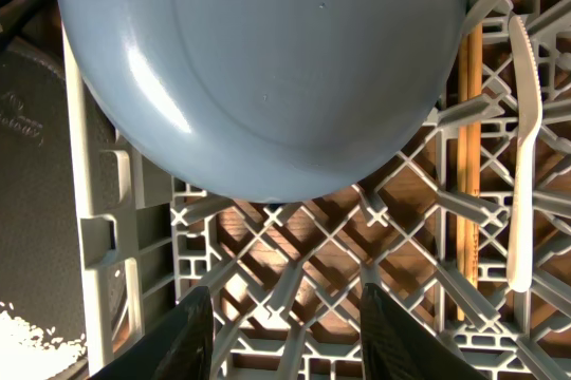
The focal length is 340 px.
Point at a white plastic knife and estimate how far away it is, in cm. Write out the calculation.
Pixel: (519, 249)
Opposite edges: (523, 290), (525, 31)
Apparent size = sqrt((525 - 523)**2 + (290 - 31)**2) = 259 px
Physical size ~ 15.9 cm
Distance from the camera = focal length * physical size / apparent size = 340 * 15.9 / 259 = 20.9 cm
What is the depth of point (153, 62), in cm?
12.8
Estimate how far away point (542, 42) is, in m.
0.216
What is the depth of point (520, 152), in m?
0.213
